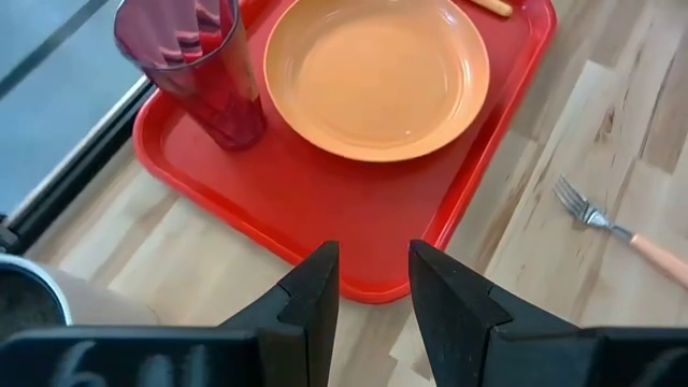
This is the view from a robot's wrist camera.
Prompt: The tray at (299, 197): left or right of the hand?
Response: Left

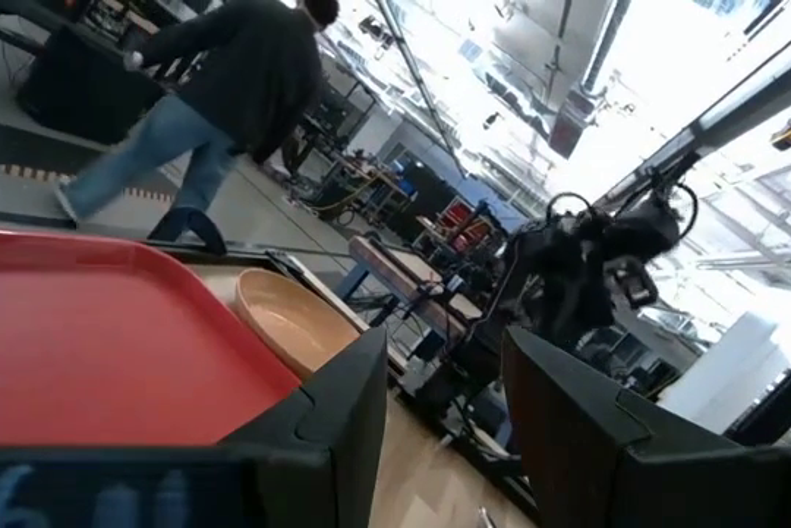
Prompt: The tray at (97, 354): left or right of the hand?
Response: Left

